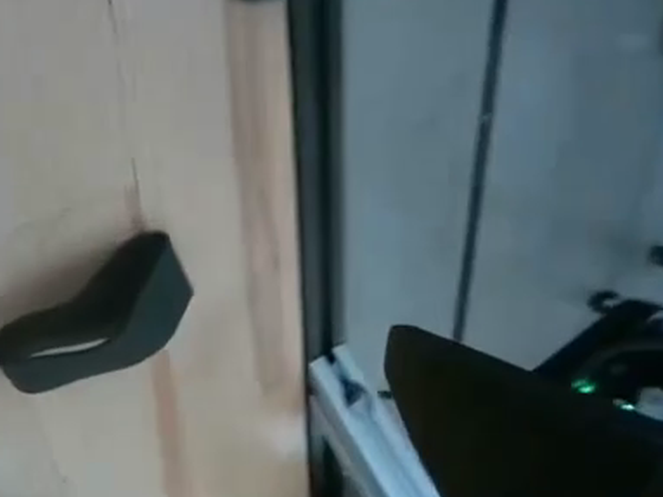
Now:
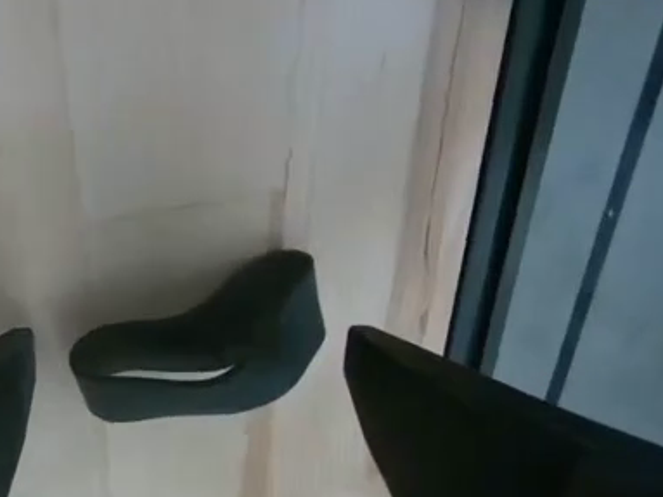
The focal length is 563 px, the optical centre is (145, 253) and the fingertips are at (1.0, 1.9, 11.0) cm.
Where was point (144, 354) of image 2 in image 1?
[49, 337]
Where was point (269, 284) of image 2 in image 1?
[135, 266]
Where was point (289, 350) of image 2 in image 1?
[163, 307]
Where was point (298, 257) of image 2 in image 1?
[155, 239]
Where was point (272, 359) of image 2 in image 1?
[150, 317]
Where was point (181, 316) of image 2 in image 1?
[72, 301]
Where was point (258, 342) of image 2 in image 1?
[136, 311]
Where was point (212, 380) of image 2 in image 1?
[108, 343]
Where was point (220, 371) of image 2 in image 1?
[114, 336]
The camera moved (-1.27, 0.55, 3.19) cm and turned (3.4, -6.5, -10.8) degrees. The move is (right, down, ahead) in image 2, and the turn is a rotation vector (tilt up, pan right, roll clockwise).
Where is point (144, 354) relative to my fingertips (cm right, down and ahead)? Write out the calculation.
Match in image 1: (49, 337)
Lens distortion: small
Corrected for the turn = (49, 337) rotated by (-3.4, 6.5, 10.8) degrees = (96, 356)
Disparity in x = 96 - 144 = -48 px
Pixels from centre = 96 - 145 = -49 px
Depth = (focal length * move right - pixels from centre * move ahead) / disparity = (563 * (-1.27) - (-49) * 3.19) / (-48) = (-715.01 - (-156.31)) / (-48) = -558.7 / (-48) = 11.6 cm
Right of the camera = (x - centre x) * depth / focal length = (144 - 145) * 11.6 / 563 = 0.0 cm
Down from the camera = (y - centre y) * depth / focal length = (354 - 253) * 11.6 / 563 = 2.1 cm
From the fingertips = (right, down, depth) - fingertips = (0.0, 2.1, 11.6) - (1.0, 1.9, 11.0) = (-1.0, 0.2, 0.6) cm
Between the fingers? maybe
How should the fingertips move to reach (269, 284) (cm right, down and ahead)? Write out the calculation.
Match in image 1: (135, 266)
Lens distortion: small
Corrected for the turn = (135, 266) rotated by (-3.4, 6.5, 10.8) degrees = (193, 303)
Disparity in x = 193 - 269 = -76 px
Pixels from centre = 193 - 145 = 48 px
Depth = (focal length * move right - pixels from centre * move ahead) / disparity = (563 * (-1.27) - 48 * 3.19) / (-76) = (-715.01 - 153.12) / (-76) = -868.13 / (-76) = 11.4 cm
Right of the camera = (x - centre x) * depth / focal length = (269 - 145) * 11.4 / 563 = 2.5 cm
Down from the camera = (y - centre y) * depth / focal length = (284 - 253) * 11.4 / 563 = 0.6 cm
From the fingertips = (right, down, depth) - fingertips = (2.5, 0.6, 11.4) - (1.0, 1.9, 11.0) = (1.5, -1.3, 0.4) cm
Between the fingers? maybe
